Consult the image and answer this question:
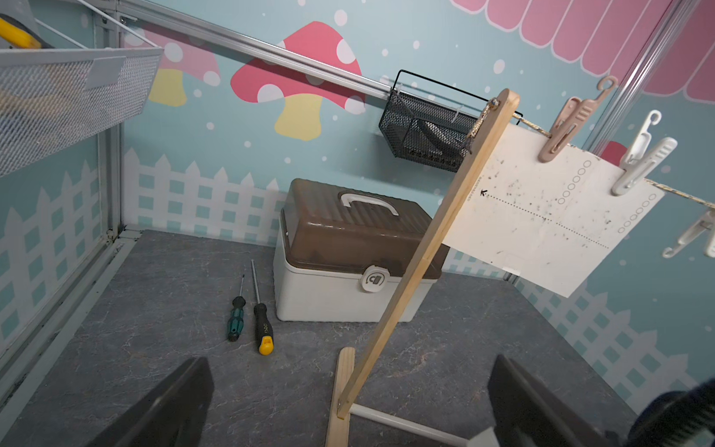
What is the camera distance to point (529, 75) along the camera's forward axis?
75.6 cm

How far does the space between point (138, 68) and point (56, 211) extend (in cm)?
34.8

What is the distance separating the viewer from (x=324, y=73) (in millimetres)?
600

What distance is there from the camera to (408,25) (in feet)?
2.08

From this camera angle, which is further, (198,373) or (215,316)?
(215,316)

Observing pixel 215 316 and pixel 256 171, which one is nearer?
pixel 215 316

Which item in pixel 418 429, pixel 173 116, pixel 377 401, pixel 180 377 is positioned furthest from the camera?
pixel 173 116

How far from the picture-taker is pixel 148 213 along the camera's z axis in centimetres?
66.9

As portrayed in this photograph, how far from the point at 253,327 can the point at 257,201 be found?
12.04 inches

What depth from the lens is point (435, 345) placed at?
658 mm

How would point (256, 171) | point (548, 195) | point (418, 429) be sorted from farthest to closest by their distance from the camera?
point (256, 171) → point (418, 429) → point (548, 195)

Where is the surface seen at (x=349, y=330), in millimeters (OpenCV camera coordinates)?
(-17, 204, 605)

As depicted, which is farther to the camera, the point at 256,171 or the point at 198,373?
the point at 256,171

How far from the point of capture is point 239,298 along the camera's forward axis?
55.1 centimetres

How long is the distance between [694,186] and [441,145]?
61.5 cm

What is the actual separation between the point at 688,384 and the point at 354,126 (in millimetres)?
899

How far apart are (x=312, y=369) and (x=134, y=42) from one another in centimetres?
64.5

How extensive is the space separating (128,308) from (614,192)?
68.5 centimetres

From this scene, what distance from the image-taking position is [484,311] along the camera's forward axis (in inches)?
32.97

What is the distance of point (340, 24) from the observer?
59.8cm

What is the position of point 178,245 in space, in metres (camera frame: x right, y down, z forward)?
(-0.400, 0.046, 0.638)

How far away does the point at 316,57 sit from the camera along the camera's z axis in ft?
2.02

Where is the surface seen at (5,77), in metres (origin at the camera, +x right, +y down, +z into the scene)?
(-0.191, -0.074, 0.148)
